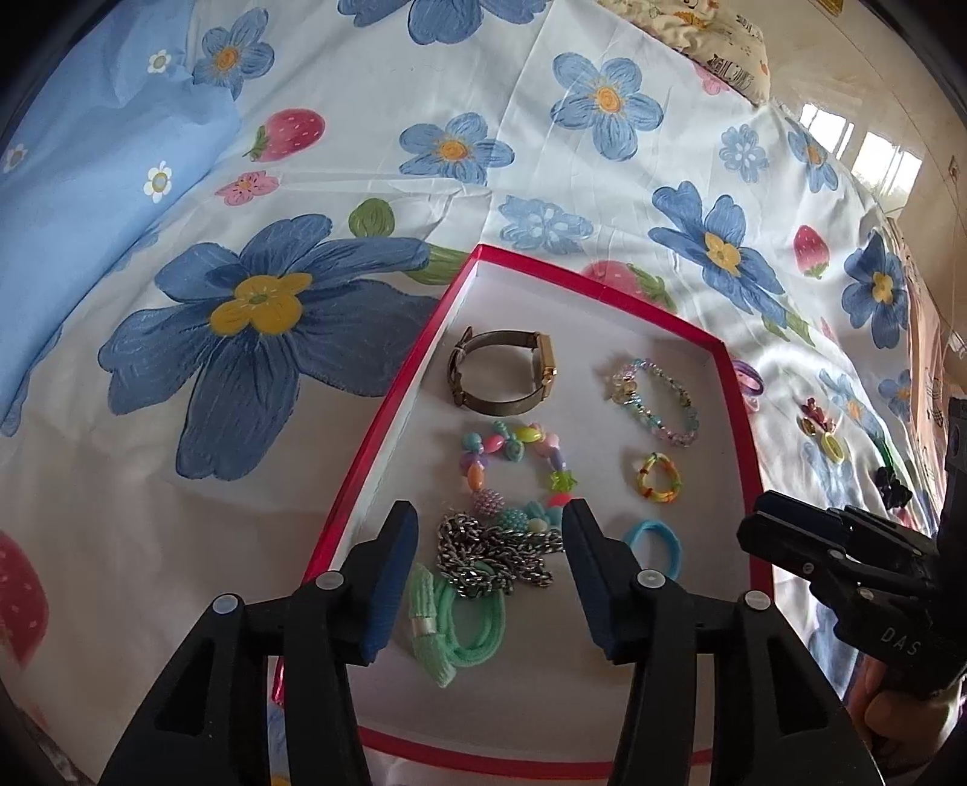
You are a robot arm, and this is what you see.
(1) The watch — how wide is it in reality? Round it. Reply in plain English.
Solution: It's about 6cm across.
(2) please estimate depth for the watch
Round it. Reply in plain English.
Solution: That's 21cm.
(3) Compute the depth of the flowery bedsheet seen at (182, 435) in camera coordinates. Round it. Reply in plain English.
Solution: The depth is 17cm.
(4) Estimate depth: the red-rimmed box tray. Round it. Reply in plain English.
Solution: I'd say 12cm.
